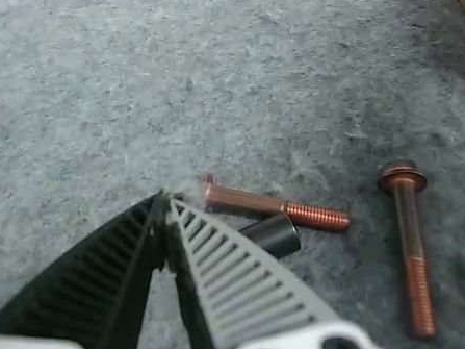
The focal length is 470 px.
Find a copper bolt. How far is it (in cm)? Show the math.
Location: (403, 180)
Opposite edges: (401, 160), (412, 332)
Span in the image = √((412 − 401)² + (332 − 160)²) = 172 px
Real span ≈ 7.0 cm
Depth = focal length × real span ÷ span in the image = 470 × 7.0 ÷ 172 = 19.1 cm
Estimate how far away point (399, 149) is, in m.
0.228
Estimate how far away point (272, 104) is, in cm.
26.4
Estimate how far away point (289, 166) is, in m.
0.233
